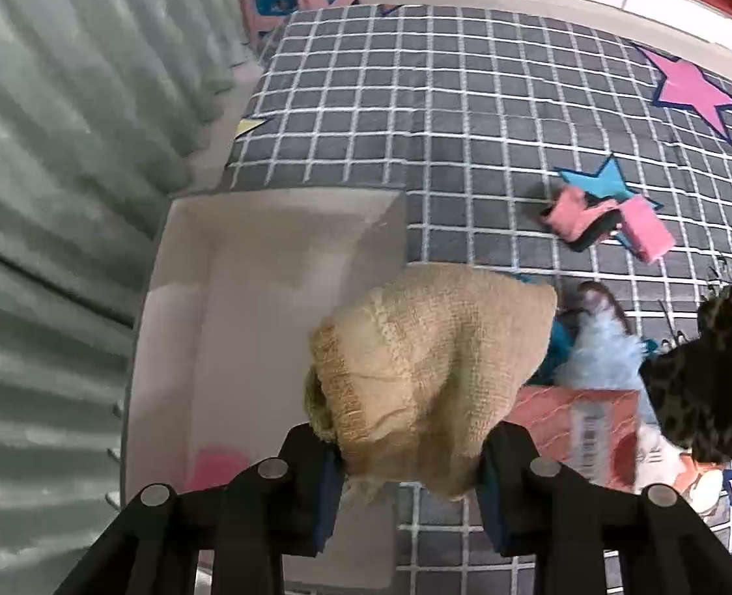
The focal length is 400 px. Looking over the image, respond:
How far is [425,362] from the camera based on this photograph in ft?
0.29

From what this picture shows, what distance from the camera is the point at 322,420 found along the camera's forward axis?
0.296 ft

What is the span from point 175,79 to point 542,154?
1.01 m

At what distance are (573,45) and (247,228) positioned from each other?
1.642 ft

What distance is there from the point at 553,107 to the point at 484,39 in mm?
147

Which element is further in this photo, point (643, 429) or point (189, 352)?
point (189, 352)

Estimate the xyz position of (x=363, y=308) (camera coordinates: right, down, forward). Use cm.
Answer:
(-0.1, 0.3, 9.4)

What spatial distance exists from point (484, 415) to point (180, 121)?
1.20m

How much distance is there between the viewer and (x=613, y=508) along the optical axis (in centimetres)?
6.4

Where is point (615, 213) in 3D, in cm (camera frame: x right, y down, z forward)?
(22.2, -7.6, 30.4)

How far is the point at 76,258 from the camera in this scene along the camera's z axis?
0.68 meters

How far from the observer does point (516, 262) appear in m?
0.35

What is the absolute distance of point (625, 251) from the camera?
342 millimetres

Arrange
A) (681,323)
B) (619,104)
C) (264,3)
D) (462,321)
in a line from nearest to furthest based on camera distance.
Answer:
(462,321) → (681,323) → (619,104) → (264,3)

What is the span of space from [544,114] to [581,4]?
147.1 cm

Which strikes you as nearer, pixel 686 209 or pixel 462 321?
pixel 462 321

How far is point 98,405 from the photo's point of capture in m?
0.80

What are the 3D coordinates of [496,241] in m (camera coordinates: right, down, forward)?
(0.122, -0.052, 0.360)

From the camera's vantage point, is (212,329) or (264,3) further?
(264,3)

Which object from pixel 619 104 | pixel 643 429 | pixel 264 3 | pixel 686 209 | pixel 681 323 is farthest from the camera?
pixel 264 3

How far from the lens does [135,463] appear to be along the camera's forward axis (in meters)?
0.25

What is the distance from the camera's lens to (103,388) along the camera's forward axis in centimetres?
77.0

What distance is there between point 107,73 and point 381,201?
0.82 meters
